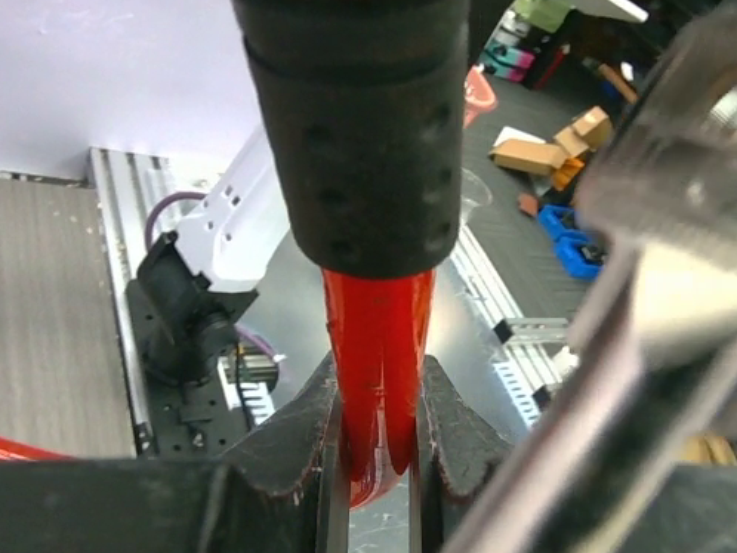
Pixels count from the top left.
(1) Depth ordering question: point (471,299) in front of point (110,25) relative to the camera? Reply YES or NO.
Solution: NO
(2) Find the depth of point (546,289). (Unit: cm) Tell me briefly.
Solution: It's about 262.3 cm away.
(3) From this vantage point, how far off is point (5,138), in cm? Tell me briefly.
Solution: Approximately 65.5 cm.
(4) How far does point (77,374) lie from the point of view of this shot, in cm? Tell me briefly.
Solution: Looks like 50.5 cm.
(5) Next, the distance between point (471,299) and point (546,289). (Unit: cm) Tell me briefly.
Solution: Approximately 187.2 cm.
